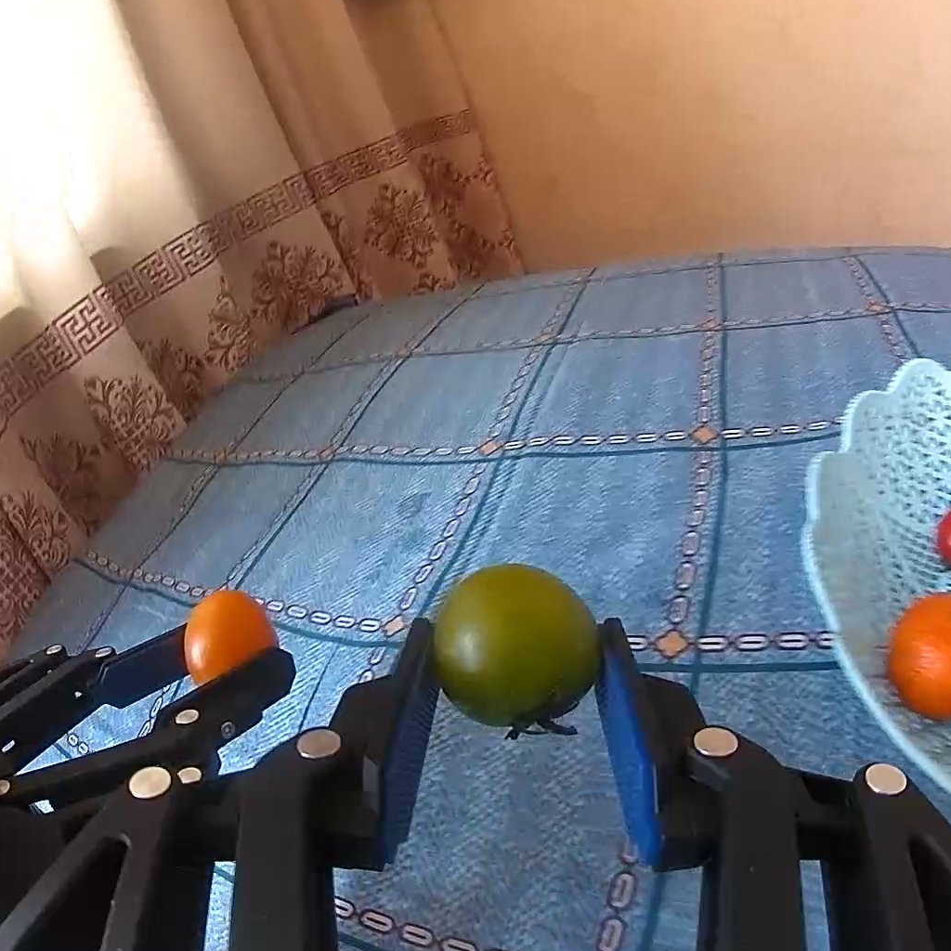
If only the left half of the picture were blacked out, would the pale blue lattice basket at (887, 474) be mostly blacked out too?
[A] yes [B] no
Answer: [B] no
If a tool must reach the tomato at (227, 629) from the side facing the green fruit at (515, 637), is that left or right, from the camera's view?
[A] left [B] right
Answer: [B] right
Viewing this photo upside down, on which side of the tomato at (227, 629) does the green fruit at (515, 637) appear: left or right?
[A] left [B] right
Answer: [A] left
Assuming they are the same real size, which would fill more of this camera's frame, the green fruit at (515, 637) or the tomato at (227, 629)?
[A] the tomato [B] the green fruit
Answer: [B] the green fruit
